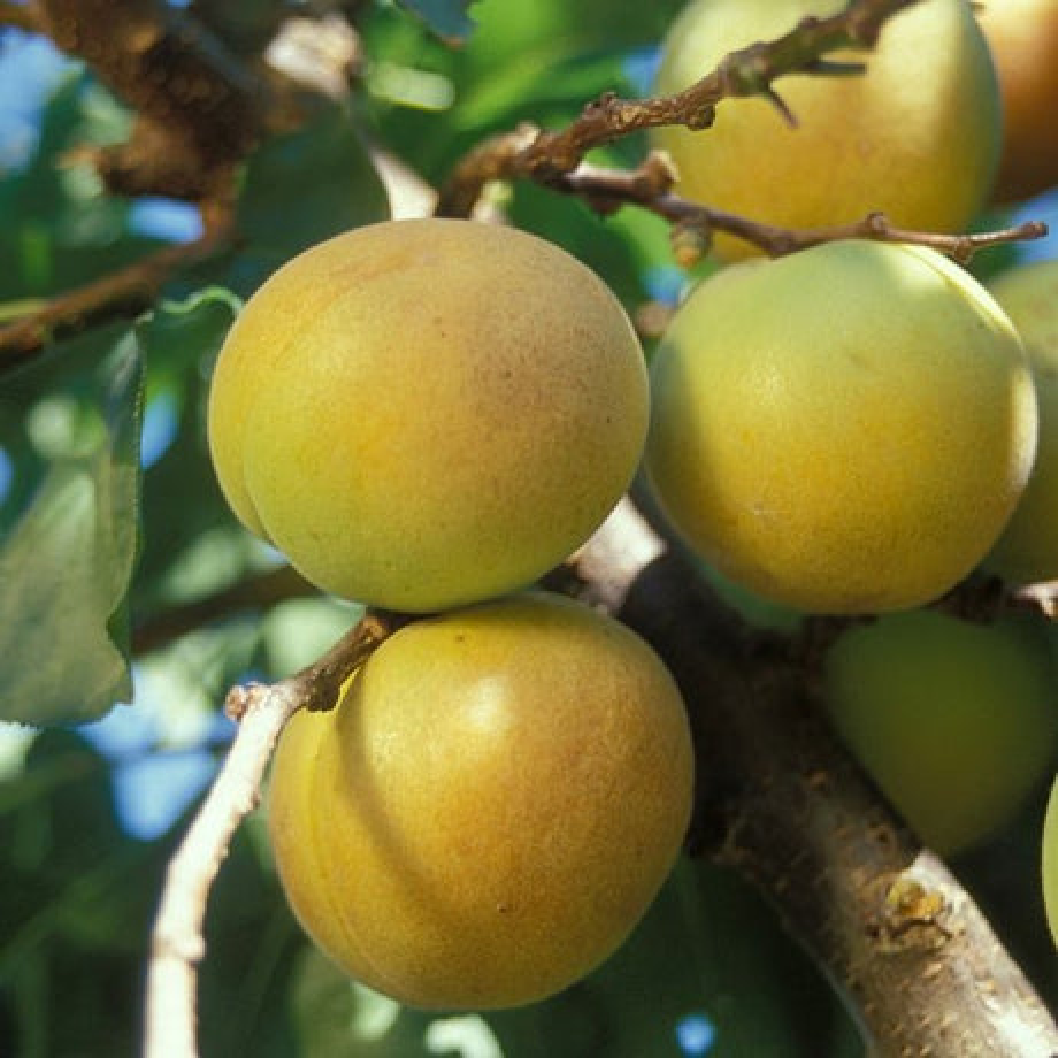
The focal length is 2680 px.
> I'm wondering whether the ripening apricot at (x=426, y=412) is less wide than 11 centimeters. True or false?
True
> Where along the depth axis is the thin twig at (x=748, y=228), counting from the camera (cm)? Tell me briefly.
Maybe 30.9 centimeters.
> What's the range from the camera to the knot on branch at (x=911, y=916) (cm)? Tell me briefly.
About 29.7 centimeters from the camera.
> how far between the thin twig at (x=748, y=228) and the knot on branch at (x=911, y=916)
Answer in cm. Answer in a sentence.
My estimate is 8.0 centimeters.
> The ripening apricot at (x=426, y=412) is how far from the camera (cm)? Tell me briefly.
27.1 centimeters from the camera.
